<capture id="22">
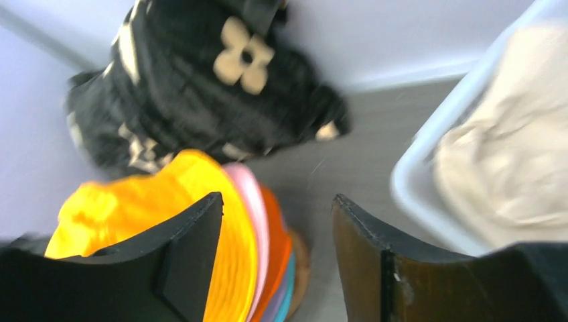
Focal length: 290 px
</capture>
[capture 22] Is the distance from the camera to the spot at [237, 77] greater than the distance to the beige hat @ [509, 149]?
Yes
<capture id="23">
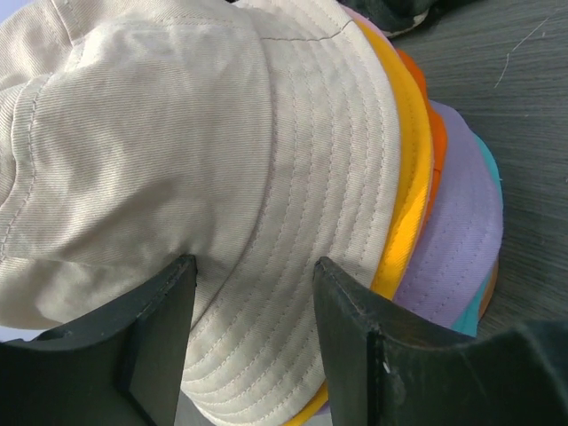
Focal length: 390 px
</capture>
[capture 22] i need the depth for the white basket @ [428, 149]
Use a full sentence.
The camera sees the white basket @ [428, 149] at a depth of 27.4 centimeters.
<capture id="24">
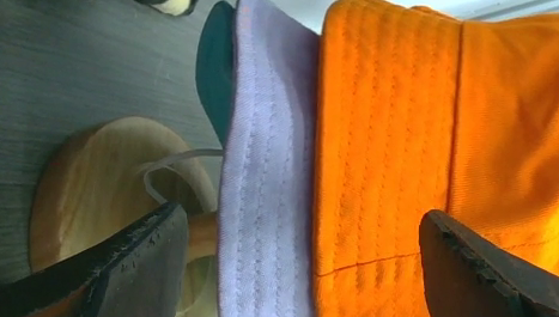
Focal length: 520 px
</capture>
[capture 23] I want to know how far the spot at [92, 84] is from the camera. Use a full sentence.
The estimated depth of the spot at [92, 84] from the camera is 11.4 centimeters.
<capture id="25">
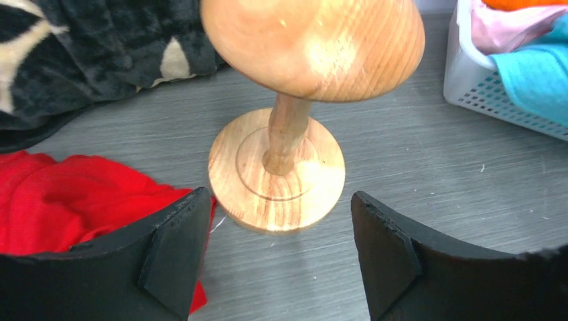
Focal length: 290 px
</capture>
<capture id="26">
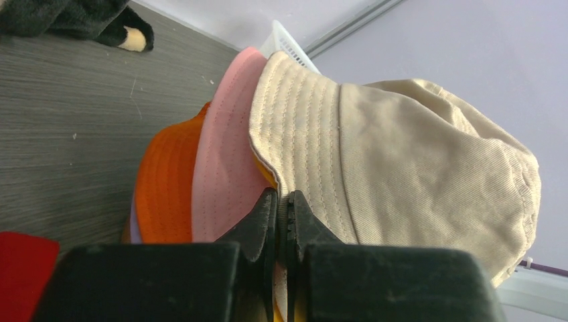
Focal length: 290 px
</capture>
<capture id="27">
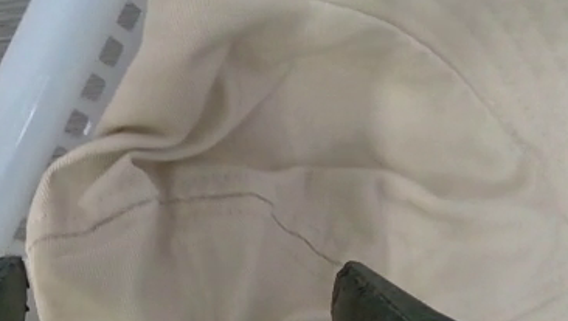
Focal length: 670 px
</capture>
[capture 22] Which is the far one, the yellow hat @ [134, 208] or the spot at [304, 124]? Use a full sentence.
Of the two, the yellow hat @ [134, 208] and the spot at [304, 124], the farther is the spot at [304, 124].
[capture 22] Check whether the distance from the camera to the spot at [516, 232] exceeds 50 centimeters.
No
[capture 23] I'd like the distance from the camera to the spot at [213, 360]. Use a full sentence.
The z-distance from the camera to the spot at [213, 360] is 15.6 centimeters.
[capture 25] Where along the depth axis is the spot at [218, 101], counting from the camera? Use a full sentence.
The camera sees the spot at [218, 101] at a depth of 37.8 centimeters.
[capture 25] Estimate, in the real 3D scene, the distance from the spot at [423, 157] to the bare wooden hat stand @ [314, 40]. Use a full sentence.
The estimated distance from the bare wooden hat stand @ [314, 40] to the spot at [423, 157] is 30.4 centimeters.
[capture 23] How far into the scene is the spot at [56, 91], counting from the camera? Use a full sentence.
Along the camera's viewing axis, the spot at [56, 91] is 11.2 centimeters out.
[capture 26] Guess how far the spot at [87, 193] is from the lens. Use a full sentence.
Measured from the camera, the spot at [87, 193] is 24.2 centimeters away.
